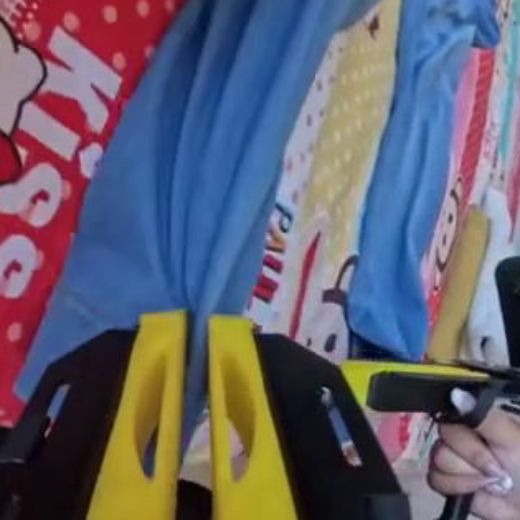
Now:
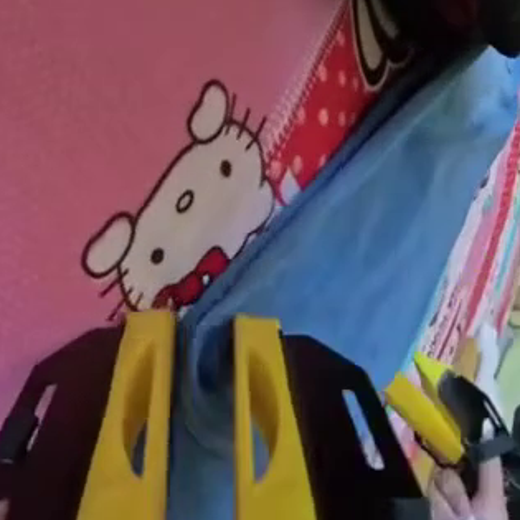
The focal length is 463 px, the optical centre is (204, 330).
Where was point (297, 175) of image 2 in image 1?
[75, 32]
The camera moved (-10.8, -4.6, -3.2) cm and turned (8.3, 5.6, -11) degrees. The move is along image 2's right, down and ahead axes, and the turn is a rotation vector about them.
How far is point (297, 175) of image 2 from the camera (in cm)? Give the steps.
In image 1: (75, 32)
Lens distortion: too large to triangulate
Depth by eye ≈ 24.5 cm
